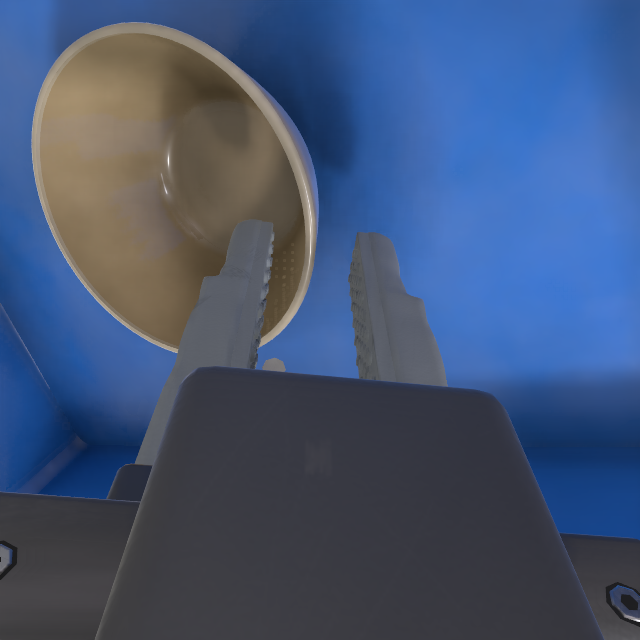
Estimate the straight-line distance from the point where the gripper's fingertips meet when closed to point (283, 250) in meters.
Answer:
0.049

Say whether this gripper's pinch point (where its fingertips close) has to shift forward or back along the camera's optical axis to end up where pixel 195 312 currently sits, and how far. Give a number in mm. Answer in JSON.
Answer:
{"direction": "back", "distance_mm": 52}

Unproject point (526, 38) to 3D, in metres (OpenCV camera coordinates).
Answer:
(0.062, -0.085, 0.162)

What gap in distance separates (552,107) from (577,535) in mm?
143

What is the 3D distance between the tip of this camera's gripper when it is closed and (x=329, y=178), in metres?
0.054

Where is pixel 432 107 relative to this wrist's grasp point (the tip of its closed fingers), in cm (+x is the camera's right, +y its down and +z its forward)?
(4.0, -5.0, 1.5)

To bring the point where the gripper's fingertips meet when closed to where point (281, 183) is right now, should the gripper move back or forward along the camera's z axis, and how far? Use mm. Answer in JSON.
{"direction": "forward", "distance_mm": 38}

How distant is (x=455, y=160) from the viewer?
0.613ft

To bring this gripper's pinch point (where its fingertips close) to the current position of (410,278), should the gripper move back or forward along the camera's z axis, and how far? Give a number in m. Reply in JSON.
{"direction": "forward", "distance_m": 0.047}

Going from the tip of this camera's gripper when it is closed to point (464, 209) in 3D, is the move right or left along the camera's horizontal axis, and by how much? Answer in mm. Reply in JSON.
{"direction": "right", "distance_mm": 54}

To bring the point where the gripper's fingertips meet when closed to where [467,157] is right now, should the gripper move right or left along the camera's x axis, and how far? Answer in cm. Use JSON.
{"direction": "right", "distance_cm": 5.3}

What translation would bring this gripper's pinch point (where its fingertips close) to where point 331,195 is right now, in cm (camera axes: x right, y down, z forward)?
(0.7, -2.8, 4.4)

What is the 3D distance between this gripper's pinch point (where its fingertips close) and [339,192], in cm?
5.2

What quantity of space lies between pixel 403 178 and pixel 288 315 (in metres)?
0.069

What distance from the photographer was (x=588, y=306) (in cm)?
19.1

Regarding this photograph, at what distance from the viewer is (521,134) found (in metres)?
0.175

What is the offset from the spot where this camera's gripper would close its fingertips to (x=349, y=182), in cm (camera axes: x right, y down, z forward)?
(1.4, -3.1, 3.9)

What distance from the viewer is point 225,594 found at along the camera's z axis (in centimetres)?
3.2

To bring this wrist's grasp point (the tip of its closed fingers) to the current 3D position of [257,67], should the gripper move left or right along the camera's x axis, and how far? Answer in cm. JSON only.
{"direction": "left", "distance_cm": 2.1}

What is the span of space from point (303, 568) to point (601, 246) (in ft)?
0.586
